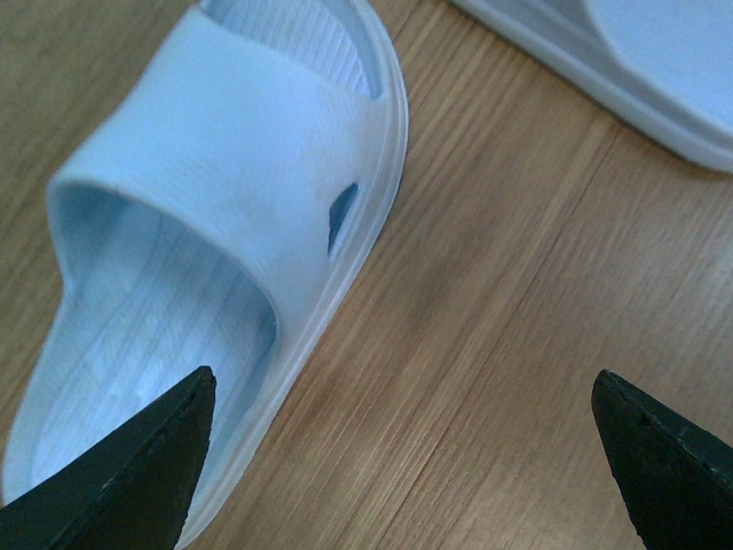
Operator: In the actual world, point (211,464) is how far from the strap at (218,149)?
(A) 11.0 cm
(B) 5.7 cm
Robot: A
Operator: Please tell me the depth of point (711,293) as seen from the camera.
(A) 33.1 cm
(B) 19.1 cm
(C) 57.3 cm
(D) 11.0 cm
Robot: B
Operator: How much distance separates the camera from point (143,170)?
(A) 2.9 cm
(B) 1.5 cm
(C) 5.9 cm
(D) 11.9 cm
Robot: D
Operator: Give the depth of the strap at (218,149) relative to the camera.
(A) 24.7 cm
(B) 12.7 cm
Robot: B
Operator: How far back from the lens is point (211,464)?
(A) 3.4 cm
(B) 16.3 cm
(C) 7.5 cm
(D) 35.5 cm
Robot: B
